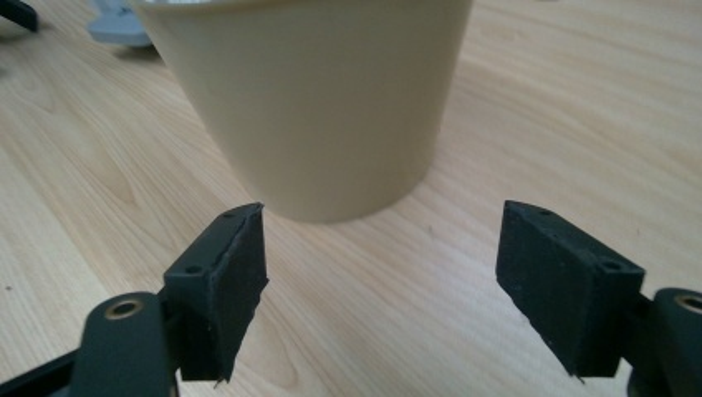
which one is more distant the spot at (562, 114) or the cream container at pixel (315, 100)
the spot at (562, 114)

Tell me if the spot at (149, 242) is beyond 10 centimetres from the camera. (Y/N)
Y

What distance separates the pedal at pixel (116, 25) from the camera? A rough figure will do.
31 centimetres

Please tell me the depth of the spot at (658, 227) as seen from the camera. A rough figure will do.
19 centimetres

So which is further, the spot at (156, 70) or the spot at (535, 81)?
the spot at (156, 70)

Distance from the pedal at pixel (116, 25) to the cream container at pixel (315, 100)? A rough figure will do.
28 centimetres

What is the distance between the camera and the spot at (191, 131)? A rough figure will do.
26 centimetres

